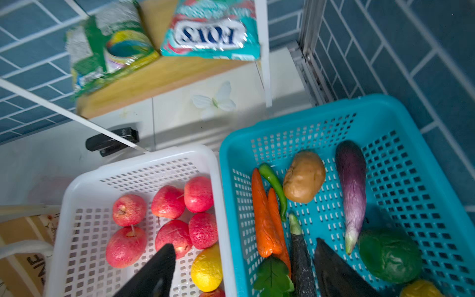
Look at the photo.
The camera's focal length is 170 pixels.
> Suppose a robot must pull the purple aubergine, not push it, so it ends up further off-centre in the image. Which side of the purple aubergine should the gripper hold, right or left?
Right.
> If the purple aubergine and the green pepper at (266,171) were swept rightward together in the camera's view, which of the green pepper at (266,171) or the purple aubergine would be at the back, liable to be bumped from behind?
The green pepper.
